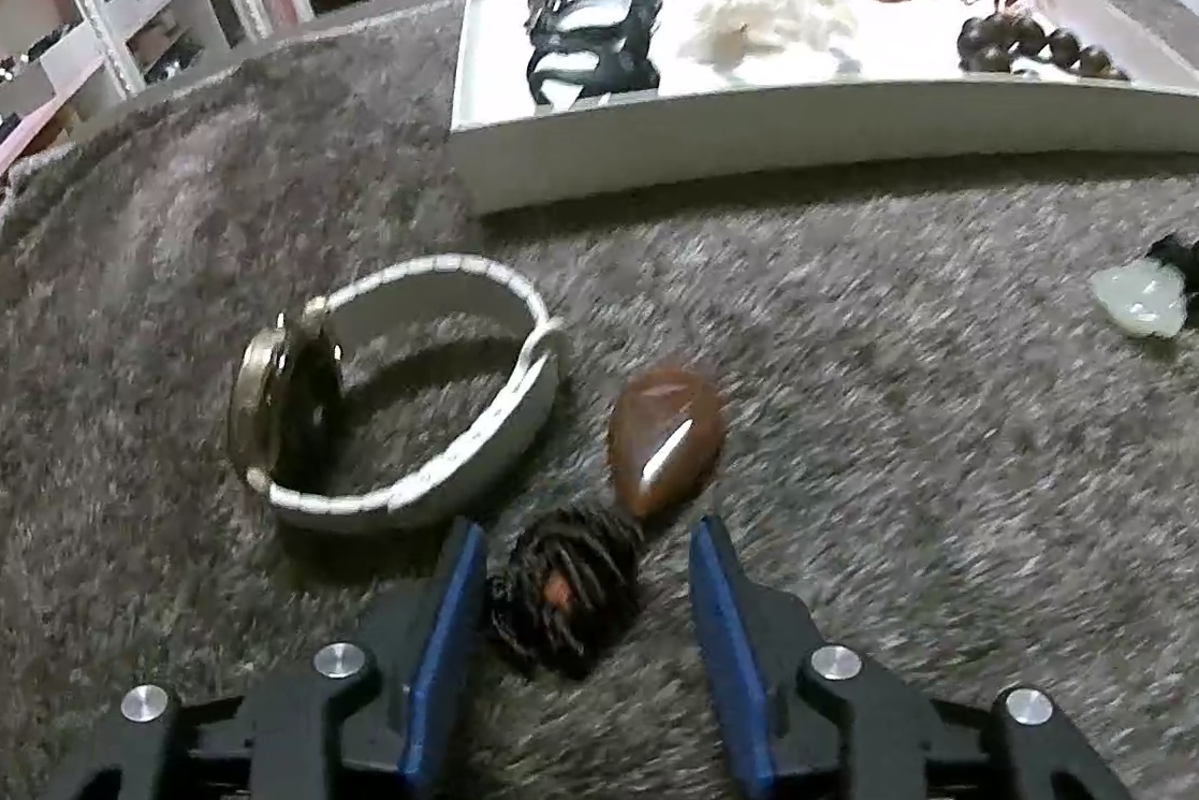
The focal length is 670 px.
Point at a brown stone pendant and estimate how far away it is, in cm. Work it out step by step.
Location: (666, 424)
Edges: (612, 413), (709, 469)
Size in pixels = √((709 - 612)² + (469 - 413)²) = 112 px
Actual size ≈ 2.4 cm
Depth = focal length · actual size / size in pixels = 670 · 2.4 / 112 = 14.4 cm
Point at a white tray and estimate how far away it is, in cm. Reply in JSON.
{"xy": [785, 110], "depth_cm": 18.3}
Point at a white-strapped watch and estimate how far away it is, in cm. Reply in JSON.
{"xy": [283, 415], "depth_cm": 13.2}
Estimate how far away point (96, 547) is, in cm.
14.7
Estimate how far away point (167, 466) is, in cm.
16.1
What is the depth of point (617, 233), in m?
0.194
